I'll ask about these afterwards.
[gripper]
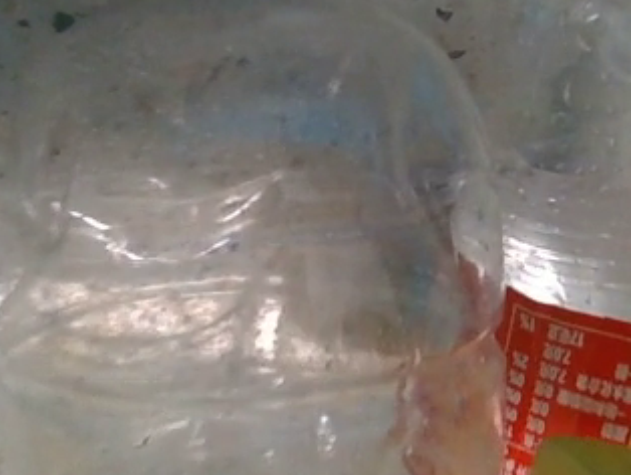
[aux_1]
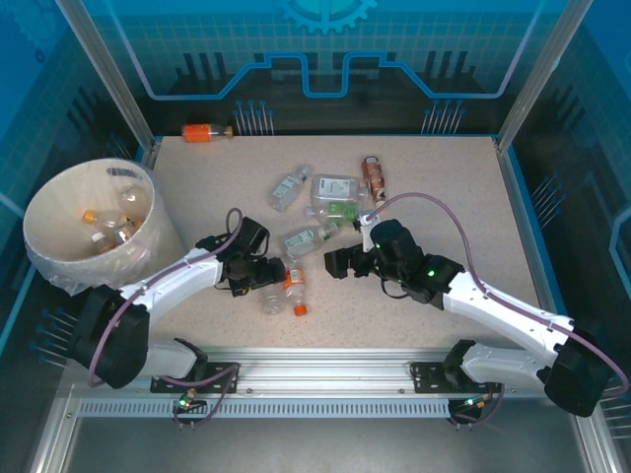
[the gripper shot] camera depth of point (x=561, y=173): 150 mm
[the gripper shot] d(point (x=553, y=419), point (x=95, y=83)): 80 mm
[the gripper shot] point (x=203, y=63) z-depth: 117 mm
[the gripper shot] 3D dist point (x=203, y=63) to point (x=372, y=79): 27 mm
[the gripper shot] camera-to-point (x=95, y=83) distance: 113 mm
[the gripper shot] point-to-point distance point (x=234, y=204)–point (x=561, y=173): 63 mm
